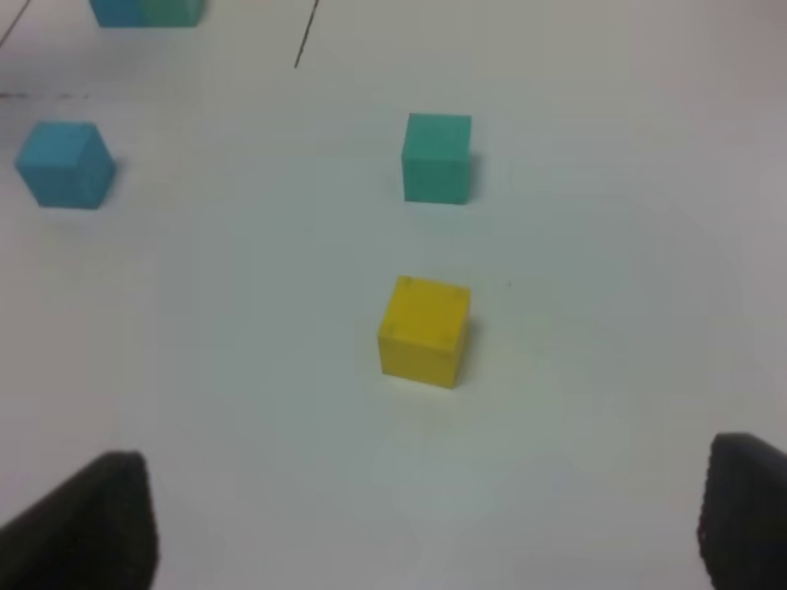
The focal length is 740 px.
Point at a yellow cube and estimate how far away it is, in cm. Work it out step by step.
Position in the image: (422, 332)
Edges: (412, 378), (433, 281)
Size in pixels = √((433 − 412)² + (378 − 281)²) = 99 px
True size ≈ 5.4 cm
Depth = focal length × true size ÷ size in pixels = 740 × 5.4 ÷ 99 = 40.4 cm
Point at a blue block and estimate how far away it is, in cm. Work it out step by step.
Position in the image: (64, 162)
Edges: (64, 206), (67, 123)
Size in pixels = √((67 − 64)² + (206 − 123)²) = 83 px
True size ≈ 5.5 cm
Depth = focal length × true size ÷ size in pixels = 740 × 5.5 ÷ 83 = 49.0 cm
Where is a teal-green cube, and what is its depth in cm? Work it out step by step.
Position in the image: (435, 154)
Edges: (434, 201), (438, 114)
Size in pixels = √((438 − 434)² + (201 − 114)²) = 87 px
True size ≈ 5.5 cm
Depth = focal length × true size ÷ size in pixels = 740 × 5.5 ÷ 87 = 46.8 cm
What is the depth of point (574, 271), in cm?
45.0
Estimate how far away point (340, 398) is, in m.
0.405
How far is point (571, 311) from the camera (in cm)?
43.1
